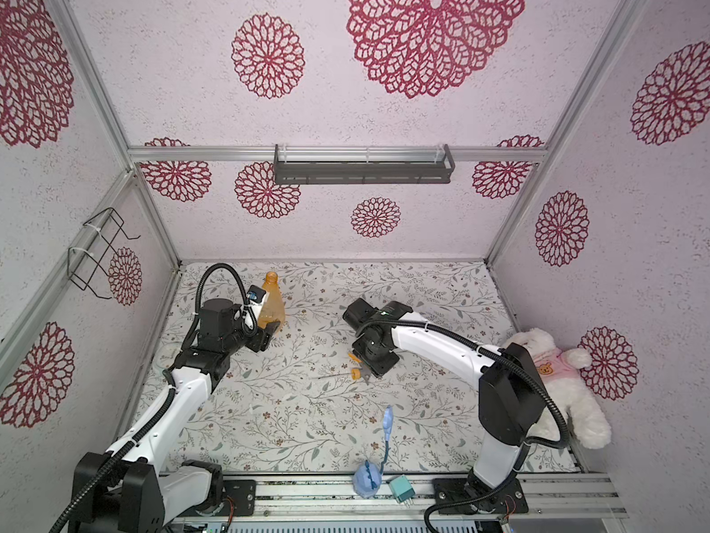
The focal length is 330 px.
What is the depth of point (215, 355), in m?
0.606
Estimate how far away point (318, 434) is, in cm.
85.2
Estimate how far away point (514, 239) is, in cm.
115.4
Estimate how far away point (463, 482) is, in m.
0.768
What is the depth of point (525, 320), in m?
1.104
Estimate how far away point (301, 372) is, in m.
0.957
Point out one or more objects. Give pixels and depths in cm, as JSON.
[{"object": "teal power adapter", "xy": [404, 492], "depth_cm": 74.3}]
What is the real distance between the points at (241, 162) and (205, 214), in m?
0.241
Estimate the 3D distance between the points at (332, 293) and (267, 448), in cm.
53.0
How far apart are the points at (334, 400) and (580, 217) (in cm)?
80.4
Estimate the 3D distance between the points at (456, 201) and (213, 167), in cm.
77.8
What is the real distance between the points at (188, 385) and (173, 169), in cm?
72.5
